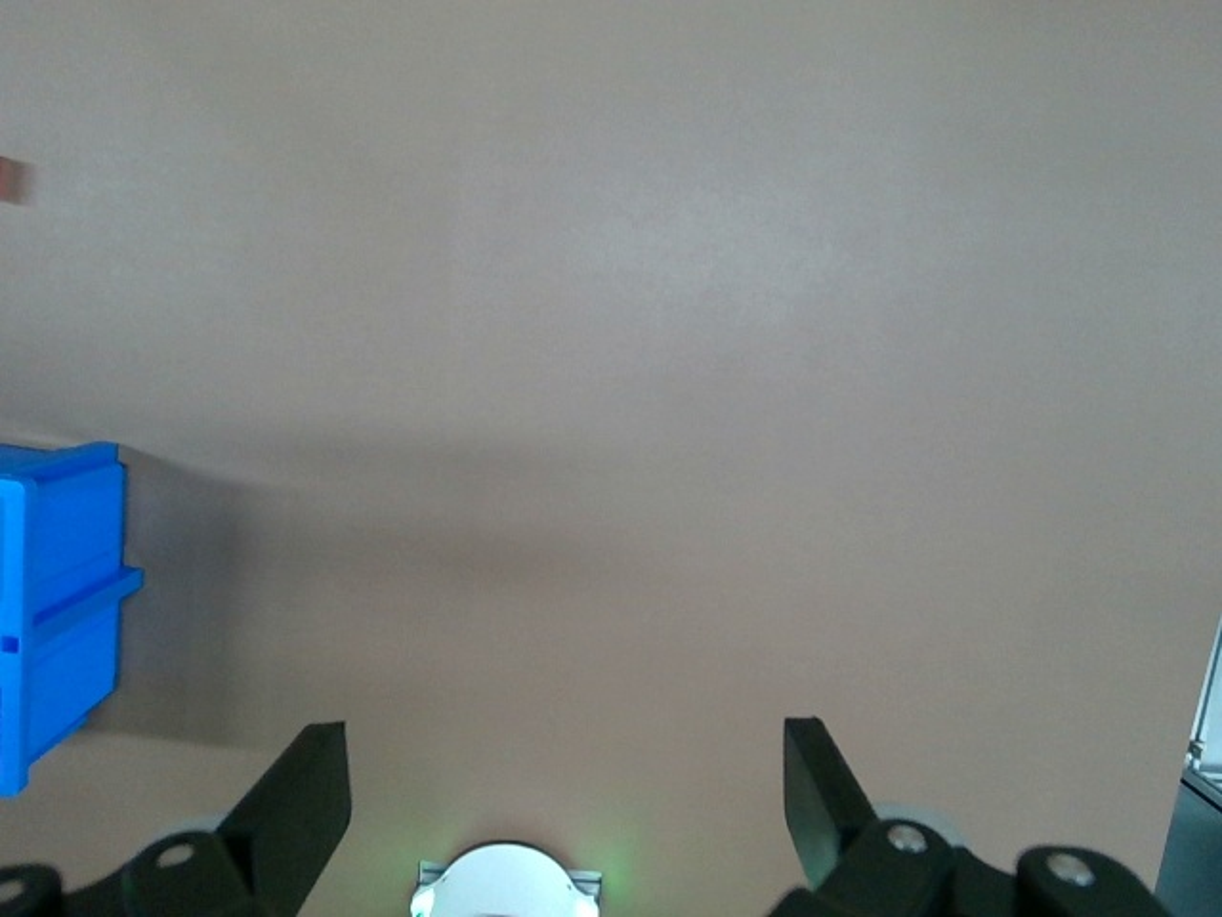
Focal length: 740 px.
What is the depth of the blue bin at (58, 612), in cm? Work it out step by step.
True span ≈ 24.3 cm
Edges: (71, 447), (71, 732)
Span in pixels = 732 − 447 = 285 px
Distance from the camera = focal length × true span ÷ span in pixels = 740 × 24.3 ÷ 285 = 63.1 cm
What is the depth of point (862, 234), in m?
0.642
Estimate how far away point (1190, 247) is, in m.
0.648
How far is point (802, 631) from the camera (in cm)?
70.6
